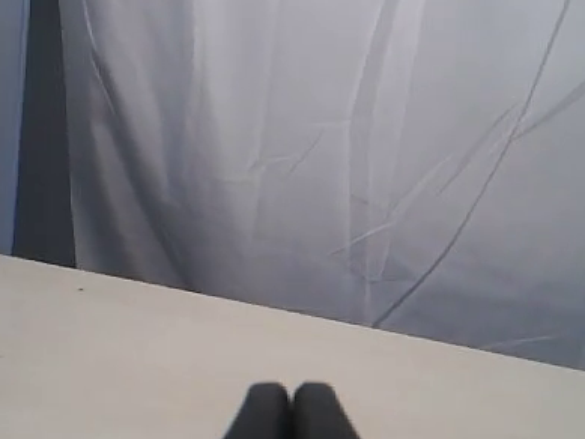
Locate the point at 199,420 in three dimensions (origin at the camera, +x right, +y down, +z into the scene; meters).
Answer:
(-0.065, 0.141, 0.516)

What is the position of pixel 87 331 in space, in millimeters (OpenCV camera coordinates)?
(-168, 92, 607)

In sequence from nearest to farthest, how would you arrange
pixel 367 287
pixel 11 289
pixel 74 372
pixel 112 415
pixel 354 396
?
1. pixel 112 415
2. pixel 74 372
3. pixel 354 396
4. pixel 11 289
5. pixel 367 287

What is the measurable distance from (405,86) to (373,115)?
0.045m

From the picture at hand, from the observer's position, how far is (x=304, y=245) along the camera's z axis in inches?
34.14

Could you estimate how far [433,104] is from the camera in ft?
2.577

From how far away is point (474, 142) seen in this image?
0.794 metres

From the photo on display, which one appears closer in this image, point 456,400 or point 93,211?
point 456,400

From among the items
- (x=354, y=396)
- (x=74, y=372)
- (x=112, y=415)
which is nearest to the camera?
(x=112, y=415)

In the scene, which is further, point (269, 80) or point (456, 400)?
point (269, 80)

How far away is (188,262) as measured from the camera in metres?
0.925

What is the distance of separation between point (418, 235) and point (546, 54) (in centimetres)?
23.2

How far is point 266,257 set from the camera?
2.888 feet

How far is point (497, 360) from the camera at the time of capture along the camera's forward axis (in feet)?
2.337

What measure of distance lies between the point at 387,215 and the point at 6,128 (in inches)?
21.47

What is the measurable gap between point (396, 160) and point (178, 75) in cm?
26.0

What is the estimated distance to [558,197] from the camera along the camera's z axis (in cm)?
80.0

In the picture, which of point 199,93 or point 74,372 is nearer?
point 74,372

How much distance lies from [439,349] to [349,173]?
0.226 m

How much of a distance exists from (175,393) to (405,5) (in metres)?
0.447

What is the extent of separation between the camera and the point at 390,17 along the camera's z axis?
75.7cm

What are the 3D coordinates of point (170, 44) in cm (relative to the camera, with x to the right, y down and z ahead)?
(-13.4, -19.3, 81.9)

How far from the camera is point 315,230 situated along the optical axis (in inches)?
33.81
